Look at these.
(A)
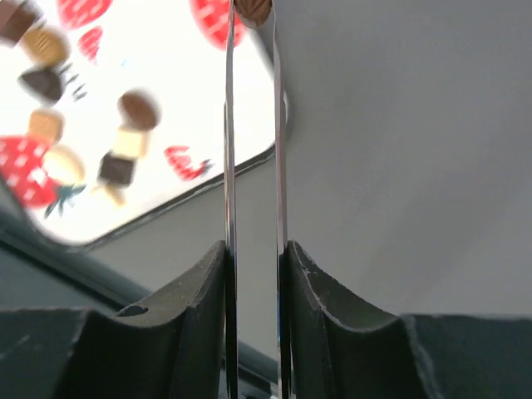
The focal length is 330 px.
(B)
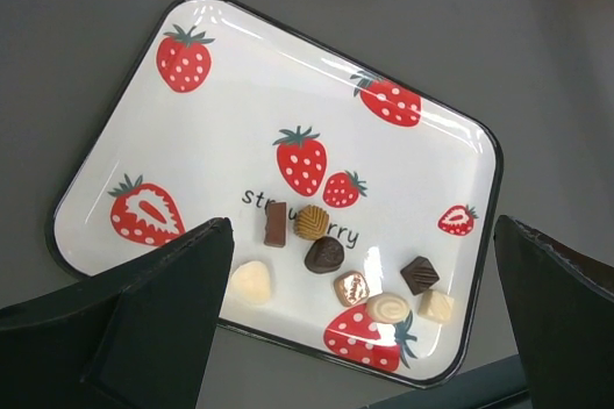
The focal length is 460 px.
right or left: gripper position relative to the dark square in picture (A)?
right
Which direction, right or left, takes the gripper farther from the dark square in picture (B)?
left
